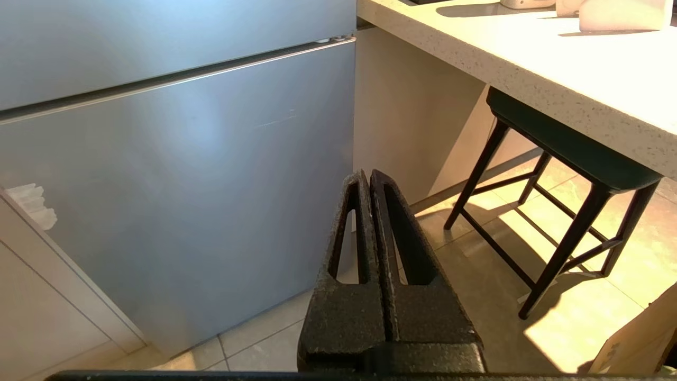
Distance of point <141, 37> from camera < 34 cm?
no

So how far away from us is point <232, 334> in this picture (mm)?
1078 mm

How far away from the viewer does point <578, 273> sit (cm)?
121.8 cm

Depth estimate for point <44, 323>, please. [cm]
80.4 cm

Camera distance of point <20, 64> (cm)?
43.2 cm

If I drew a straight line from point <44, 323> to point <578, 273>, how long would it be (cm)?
160.3 cm

